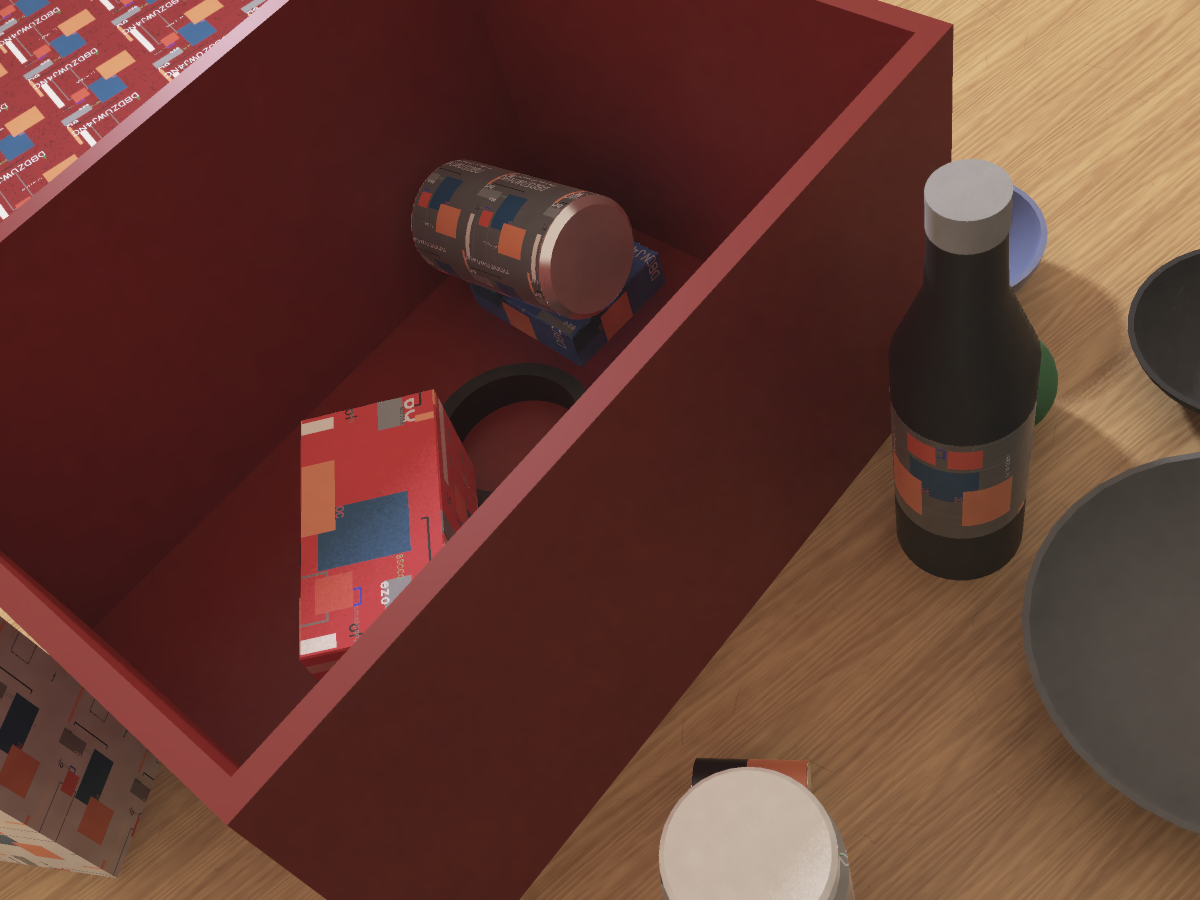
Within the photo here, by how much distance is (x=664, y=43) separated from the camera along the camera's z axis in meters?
0.639

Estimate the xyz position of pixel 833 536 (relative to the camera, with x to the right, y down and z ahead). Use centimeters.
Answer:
(11.7, 4.3, 65.4)

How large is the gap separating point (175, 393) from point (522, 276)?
0.191m

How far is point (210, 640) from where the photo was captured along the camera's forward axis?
2.275 ft

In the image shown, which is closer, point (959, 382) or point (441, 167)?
point (959, 382)

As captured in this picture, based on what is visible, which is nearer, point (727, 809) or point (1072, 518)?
point (727, 809)

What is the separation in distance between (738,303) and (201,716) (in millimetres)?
365

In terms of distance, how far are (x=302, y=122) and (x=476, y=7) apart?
12.7 cm

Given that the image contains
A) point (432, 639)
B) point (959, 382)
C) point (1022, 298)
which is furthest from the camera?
point (1022, 298)

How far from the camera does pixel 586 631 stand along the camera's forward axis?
1.692 ft

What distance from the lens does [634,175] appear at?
0.751m

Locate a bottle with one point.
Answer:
[963,384]

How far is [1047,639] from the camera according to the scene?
56.9cm

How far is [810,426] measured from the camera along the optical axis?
1.952ft

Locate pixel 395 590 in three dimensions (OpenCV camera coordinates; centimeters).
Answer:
(-8.9, 6.1, 57.2)

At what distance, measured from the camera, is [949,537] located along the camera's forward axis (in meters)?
0.596

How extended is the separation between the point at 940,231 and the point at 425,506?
261 mm

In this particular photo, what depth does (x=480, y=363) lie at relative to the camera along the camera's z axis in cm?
76.3
